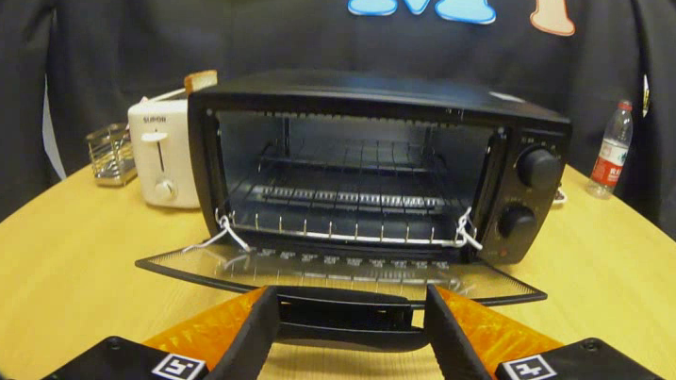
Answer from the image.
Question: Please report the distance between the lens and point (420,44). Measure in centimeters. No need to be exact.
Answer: 61 cm

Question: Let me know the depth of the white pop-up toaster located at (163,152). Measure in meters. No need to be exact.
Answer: 0.33 m

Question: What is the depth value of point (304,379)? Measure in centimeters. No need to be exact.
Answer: 19 cm

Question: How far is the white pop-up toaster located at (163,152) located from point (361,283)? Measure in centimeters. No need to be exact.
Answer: 29 cm

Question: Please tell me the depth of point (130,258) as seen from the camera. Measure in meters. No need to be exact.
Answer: 0.30 m

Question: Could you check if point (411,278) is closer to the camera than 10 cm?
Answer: No

